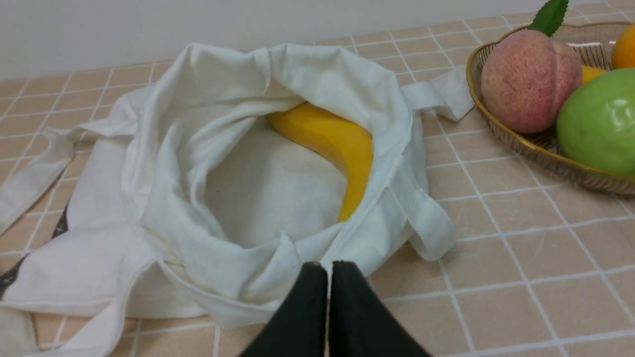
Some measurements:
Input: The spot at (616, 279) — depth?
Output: 0.285 meters
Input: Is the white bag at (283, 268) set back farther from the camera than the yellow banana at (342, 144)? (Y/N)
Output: N
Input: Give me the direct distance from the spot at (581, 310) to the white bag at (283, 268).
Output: 0.184 meters
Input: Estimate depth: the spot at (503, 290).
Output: 0.283 meters
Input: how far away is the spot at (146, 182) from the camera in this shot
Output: 0.291 meters
